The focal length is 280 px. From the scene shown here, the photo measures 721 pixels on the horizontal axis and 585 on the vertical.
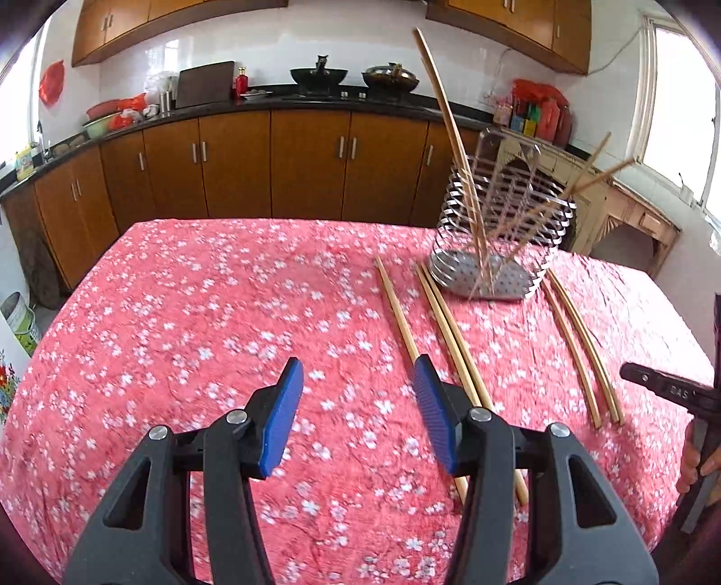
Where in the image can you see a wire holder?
(495, 269)

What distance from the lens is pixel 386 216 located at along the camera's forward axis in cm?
147.0

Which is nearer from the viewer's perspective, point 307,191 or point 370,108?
point 370,108

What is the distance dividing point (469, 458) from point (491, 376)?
16.9 cm

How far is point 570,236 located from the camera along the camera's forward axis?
0.78 m

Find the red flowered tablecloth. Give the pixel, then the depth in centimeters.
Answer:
(203, 315), 22.1 centimeters

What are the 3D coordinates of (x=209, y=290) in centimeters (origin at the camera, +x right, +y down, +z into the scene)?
(-14.9, -0.2, 24.7)

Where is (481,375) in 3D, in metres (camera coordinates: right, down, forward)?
(0.101, 0.068, 0.207)

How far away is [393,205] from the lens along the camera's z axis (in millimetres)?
1424

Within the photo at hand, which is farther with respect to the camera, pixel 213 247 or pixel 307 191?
pixel 307 191

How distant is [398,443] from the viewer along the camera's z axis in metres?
0.16

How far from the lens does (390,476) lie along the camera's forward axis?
0.14 metres

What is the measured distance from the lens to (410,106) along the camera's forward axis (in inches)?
47.53

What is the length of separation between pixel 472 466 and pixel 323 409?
130 mm

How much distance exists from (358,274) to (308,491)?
21.2cm

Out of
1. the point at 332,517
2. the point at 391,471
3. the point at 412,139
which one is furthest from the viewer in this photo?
the point at 412,139

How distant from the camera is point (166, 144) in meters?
1.03

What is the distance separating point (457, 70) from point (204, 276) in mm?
1997

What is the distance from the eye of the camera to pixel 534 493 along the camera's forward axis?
51 millimetres
